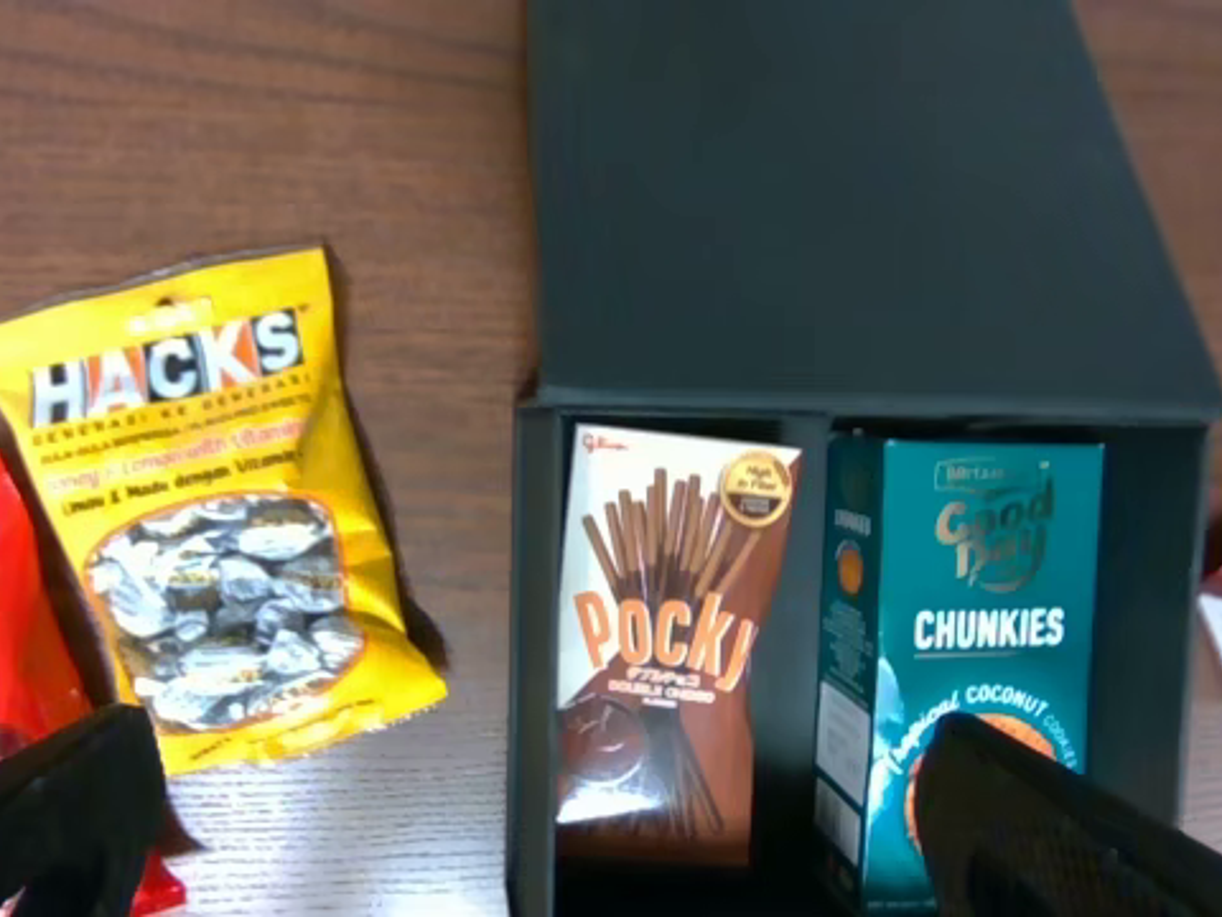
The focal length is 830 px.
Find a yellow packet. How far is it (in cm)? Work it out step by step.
Position in the image: (166, 393)
Endpoints: (145, 278), (278, 757)
Size in pixels = √((278 − 145)² + (757 − 278)²) = 497 px
Real size ≈ 16.5 cm
Distance from the camera = focal length × real size ÷ size in pixels = 830 × 16.5 ÷ 497 = 27.6 cm
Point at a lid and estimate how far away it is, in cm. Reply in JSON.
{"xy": [851, 240], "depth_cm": 24.3}
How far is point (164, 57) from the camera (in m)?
0.276
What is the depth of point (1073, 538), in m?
0.271
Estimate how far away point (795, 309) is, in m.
0.232
